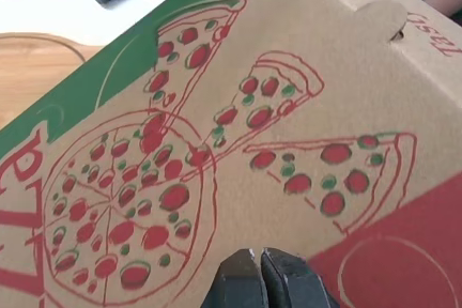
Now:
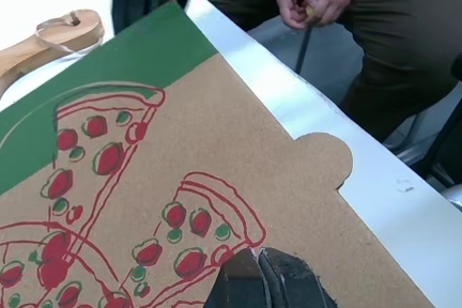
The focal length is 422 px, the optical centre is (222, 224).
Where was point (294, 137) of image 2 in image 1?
[355, 9]
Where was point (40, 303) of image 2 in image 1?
[141, 163]
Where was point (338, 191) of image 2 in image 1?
[391, 42]
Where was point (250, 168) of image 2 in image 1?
[315, 40]
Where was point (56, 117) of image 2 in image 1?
[157, 35]
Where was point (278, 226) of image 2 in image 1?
[335, 78]
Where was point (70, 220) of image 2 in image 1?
[165, 104]
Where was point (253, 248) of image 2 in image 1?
[314, 98]
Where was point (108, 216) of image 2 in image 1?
[196, 96]
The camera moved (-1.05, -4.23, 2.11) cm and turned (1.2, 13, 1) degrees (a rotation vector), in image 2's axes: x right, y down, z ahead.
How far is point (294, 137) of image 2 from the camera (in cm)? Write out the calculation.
Match in image 1: (355, 9)
Lens distortion: small
Corrected for the turn = (355, 9) rotated by (-1.2, -13, -1) degrees = (251, 27)
Parallax in y = 27 − 137 = -110 px
Pixels from centre = 27 − 224 = -197 px
Depth = (focal length × move down − pixels from centre × move ahead) ÷ parallax = (422 × (-4.23) − (-197) × 2.11) ÷ (-110) = (-1785.06 − (-415.67)) ÷ (-110) = -1369.39 ÷ (-110) = 12.4 cm
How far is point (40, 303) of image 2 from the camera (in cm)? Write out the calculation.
Match in image 1: (141, 163)
Lens distortion: small
Corrected for the turn = (141, 163) rotated by (-1.2, -13, -1) degrees = (35, 170)
Parallax in y = 170 − 303 = -133 px
Pixels from centre = 170 − 224 = -54 px
Depth = (focal length × move down − pixels from centre × move ahead) ÷ parallax = (422 × (-4.23) − (-54) × 2.11) ÷ (-133) = (-1785.06 − (-113.94)) ÷ (-133) = -1671.12 ÷ (-133) = 12.6 cm
